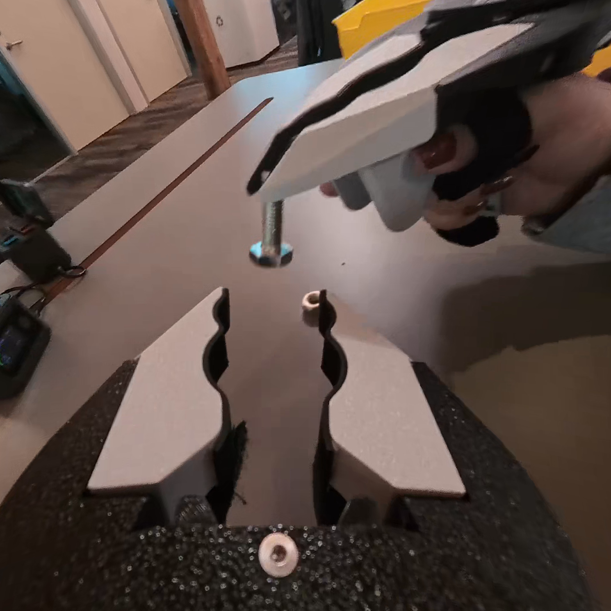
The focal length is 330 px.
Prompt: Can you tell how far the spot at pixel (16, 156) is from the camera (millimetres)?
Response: 2974

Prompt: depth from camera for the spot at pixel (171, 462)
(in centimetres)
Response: 6.2

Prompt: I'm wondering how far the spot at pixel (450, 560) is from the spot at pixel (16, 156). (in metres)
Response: 4.299

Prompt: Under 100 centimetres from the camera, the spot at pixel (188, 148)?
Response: yep

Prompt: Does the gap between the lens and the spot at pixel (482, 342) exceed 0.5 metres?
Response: nope

